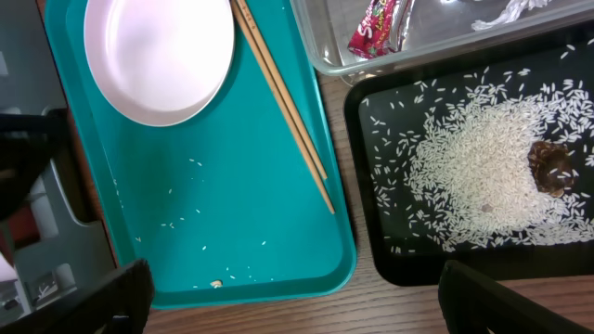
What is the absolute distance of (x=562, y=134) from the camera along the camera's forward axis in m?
0.25

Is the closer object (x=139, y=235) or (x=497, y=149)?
(x=497, y=149)

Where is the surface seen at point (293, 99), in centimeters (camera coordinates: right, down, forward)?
(-0.1, -6.7, 30.5)

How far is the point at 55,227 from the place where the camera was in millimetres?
352

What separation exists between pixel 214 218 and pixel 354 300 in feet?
0.59

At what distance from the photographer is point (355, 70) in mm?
261

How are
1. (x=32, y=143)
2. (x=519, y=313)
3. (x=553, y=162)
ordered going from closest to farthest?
(x=519, y=313) → (x=32, y=143) → (x=553, y=162)

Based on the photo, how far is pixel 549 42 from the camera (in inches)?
9.43

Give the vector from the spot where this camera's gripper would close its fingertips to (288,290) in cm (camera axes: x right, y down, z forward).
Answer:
(-0.7, 10.4, 23.9)

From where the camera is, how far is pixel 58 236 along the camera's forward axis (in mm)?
353

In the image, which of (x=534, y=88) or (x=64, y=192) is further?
(x=64, y=192)

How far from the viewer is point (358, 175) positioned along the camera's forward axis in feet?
0.98

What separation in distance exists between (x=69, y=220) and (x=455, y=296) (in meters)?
0.43

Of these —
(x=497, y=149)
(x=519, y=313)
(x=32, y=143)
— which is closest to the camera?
(x=519, y=313)

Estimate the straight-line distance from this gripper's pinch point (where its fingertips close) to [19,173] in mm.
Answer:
186

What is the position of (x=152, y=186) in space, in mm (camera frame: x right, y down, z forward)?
(-174, 25, 368)

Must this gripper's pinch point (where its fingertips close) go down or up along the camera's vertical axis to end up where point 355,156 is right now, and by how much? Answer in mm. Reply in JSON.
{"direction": "up", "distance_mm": 44}

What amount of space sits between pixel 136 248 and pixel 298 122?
0.27 meters

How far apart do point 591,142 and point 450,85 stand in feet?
0.39

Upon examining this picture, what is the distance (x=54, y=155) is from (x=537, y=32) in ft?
1.23

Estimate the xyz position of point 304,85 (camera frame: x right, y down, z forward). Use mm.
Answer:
(11, -79, 299)

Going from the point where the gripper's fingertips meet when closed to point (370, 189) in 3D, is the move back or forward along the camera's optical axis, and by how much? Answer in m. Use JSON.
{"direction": "forward", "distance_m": 0.203}

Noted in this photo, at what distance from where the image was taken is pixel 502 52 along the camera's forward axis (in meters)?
0.25

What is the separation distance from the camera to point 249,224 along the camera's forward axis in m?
0.34

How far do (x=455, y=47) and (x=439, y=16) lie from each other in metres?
0.03

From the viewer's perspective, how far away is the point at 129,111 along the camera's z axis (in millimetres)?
345
